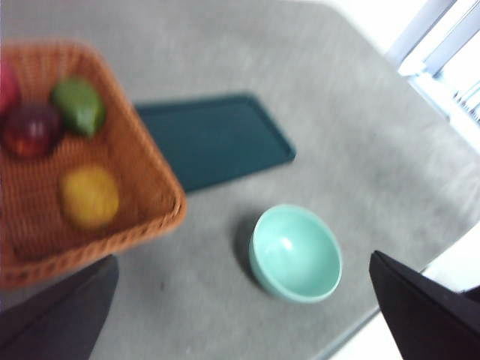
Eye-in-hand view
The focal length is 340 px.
[request] After a 10 centimeters push forward along its pointing axis, is the end effector still shy of the golden fruit? Answer yes or no.
[reply] Yes.
[request] Quick one: is the golden fruit leftward of the tool tip? Answer yes or no.
[reply] Yes.
